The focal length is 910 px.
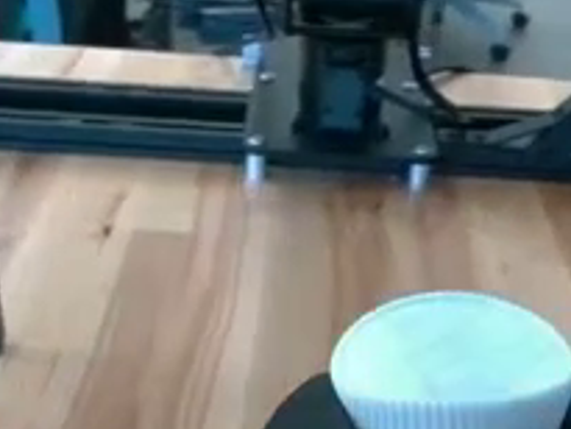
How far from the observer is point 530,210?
0.571m

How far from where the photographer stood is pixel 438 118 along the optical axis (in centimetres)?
61.3

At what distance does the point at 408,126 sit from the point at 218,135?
0.126 metres

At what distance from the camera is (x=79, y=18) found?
1807 mm

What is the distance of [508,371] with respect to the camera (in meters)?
0.091

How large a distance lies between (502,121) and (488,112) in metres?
0.018

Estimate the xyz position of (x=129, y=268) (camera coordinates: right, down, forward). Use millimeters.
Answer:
(-83, 30, 503)

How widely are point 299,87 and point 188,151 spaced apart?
9.8cm

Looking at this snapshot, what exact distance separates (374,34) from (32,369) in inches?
11.46

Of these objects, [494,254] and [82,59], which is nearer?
[494,254]

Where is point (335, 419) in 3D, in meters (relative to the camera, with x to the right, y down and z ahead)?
(0.005, 0.021, 0.090)

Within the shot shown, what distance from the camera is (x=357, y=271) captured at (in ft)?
1.660

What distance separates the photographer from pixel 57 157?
1.998ft

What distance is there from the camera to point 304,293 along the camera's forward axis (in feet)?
1.595

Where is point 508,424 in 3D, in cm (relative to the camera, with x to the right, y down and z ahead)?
(2.2, 2.1, 8.7)

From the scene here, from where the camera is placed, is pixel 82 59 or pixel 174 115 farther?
pixel 82 59

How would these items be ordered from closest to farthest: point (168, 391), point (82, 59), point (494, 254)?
point (168, 391) < point (494, 254) < point (82, 59)

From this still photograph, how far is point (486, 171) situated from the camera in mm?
603

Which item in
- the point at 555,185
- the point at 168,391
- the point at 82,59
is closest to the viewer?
the point at 168,391

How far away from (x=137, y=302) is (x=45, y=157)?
0.173 metres

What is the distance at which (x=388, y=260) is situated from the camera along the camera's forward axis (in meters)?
0.515

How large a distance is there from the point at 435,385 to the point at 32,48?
2.351 feet
